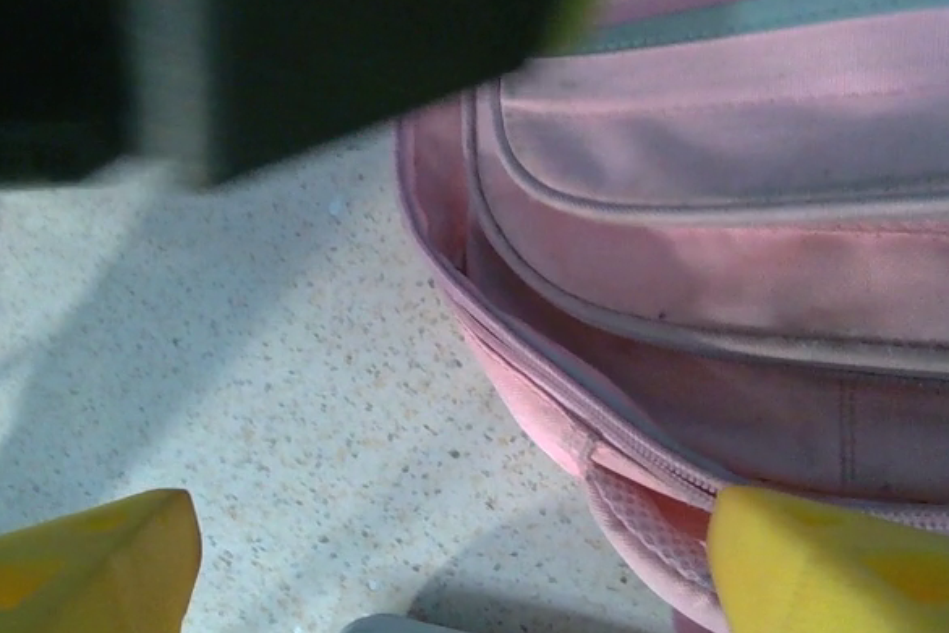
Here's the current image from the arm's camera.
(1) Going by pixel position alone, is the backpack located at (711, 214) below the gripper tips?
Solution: no
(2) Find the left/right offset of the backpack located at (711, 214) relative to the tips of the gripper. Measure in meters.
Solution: right by 0.065
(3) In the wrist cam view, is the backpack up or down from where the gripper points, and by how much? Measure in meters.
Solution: up by 0.019
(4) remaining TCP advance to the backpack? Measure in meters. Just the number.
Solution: 0.081
